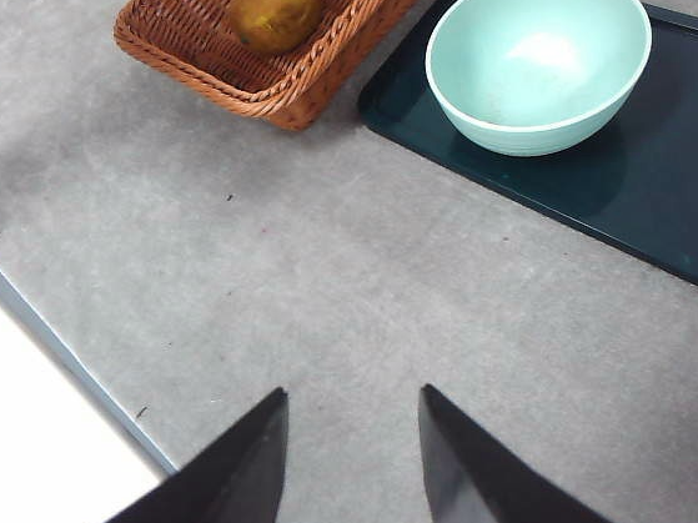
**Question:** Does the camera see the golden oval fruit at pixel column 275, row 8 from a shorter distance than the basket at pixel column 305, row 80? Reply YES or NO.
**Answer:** NO.

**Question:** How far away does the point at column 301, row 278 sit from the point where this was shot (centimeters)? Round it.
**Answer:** The point at column 301, row 278 sits about 36 centimeters away.

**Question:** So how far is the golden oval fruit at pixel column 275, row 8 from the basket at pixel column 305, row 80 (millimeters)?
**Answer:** About 90 millimeters.

